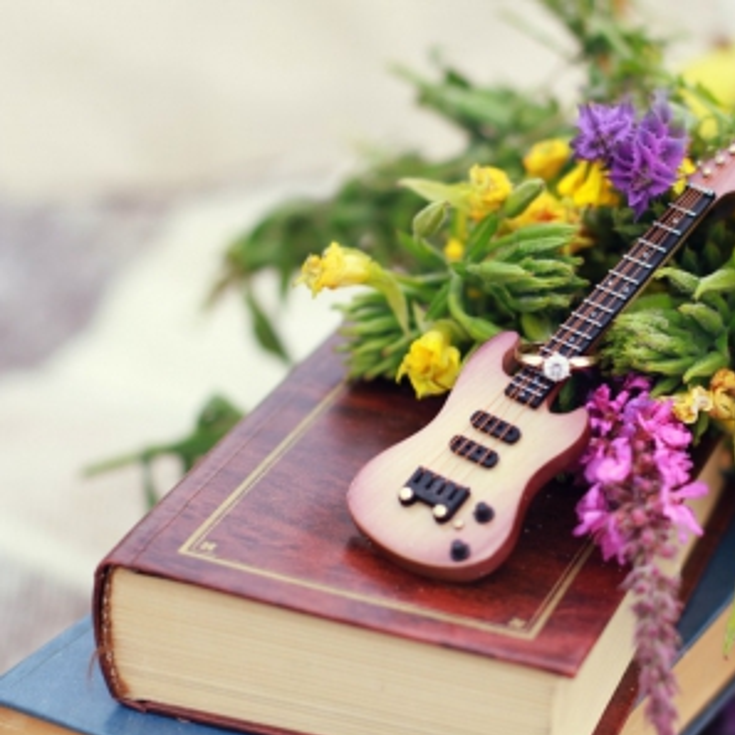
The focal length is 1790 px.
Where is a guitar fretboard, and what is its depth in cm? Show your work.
Pixel: (614, 290)
Endpoints: (515, 399), (706, 189)
Size in pixels = √((706 − 515)² + (399 − 189)²) = 284 px
True size ≈ 7.9 cm
Depth = focal length × true size / size in pixels = 1790 × 7.9 / 284 = 49.8 cm
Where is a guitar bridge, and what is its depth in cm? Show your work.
Pixel: (434, 493)
Endpoints: (404, 486), (461, 503)
Size in pixels = √((461 − 404)² + (503 − 486)²) = 59 px
True size ≈ 1.6 cm
Depth = focal length × true size / size in pixels = 1790 × 1.6 / 59 = 48.5 cm
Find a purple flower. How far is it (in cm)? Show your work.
Pixel: (632, 147)
Endpoints: (580, 110), (676, 176)
Size in pixels = √((676 − 580)² + (176 − 110)²) = 116 px
True size ≈ 3.3 cm
Depth = focal length × true size / size in pixels = 1790 × 3.3 / 116 = 50.9 cm
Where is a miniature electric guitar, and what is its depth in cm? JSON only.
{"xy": [513, 416], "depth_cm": 48.5}
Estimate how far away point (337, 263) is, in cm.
50.9
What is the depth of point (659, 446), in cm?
46.5
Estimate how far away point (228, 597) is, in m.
0.469
